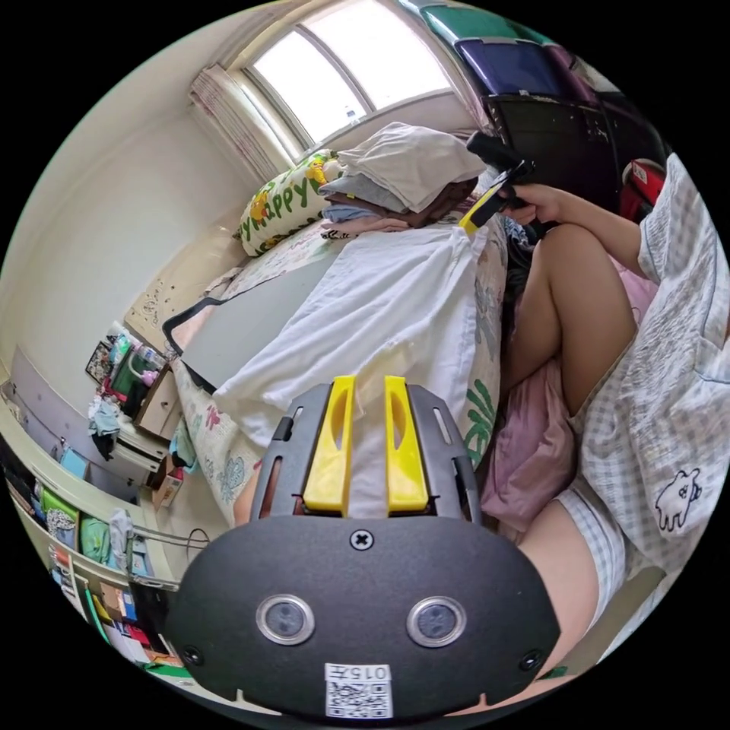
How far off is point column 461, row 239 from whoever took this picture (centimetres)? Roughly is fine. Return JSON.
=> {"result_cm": 31}
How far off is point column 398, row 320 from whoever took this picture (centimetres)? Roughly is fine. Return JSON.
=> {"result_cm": 27}
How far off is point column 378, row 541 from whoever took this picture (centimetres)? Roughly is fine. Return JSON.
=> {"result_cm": 5}
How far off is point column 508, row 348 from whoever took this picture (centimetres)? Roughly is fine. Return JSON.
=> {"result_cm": 52}
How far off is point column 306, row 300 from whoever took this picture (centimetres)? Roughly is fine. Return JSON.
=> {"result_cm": 43}
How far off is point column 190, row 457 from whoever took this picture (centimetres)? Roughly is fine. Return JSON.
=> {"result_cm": 78}
